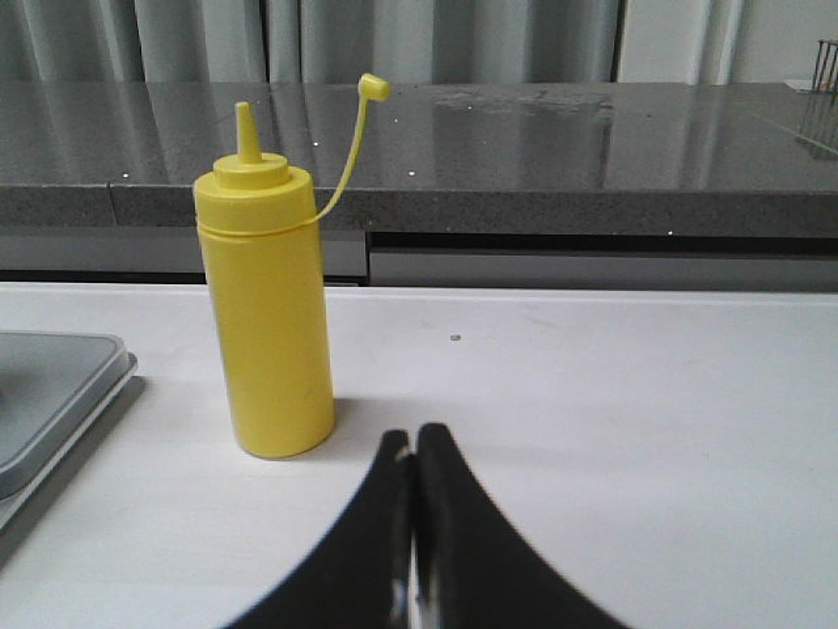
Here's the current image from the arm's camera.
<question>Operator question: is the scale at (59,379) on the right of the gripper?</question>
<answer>no</answer>
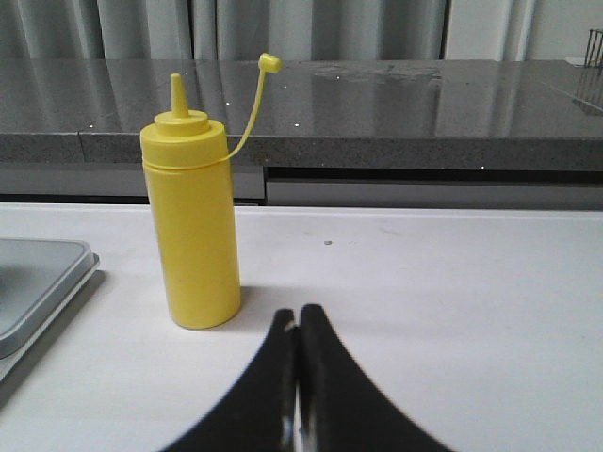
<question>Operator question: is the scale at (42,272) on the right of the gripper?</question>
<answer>no</answer>
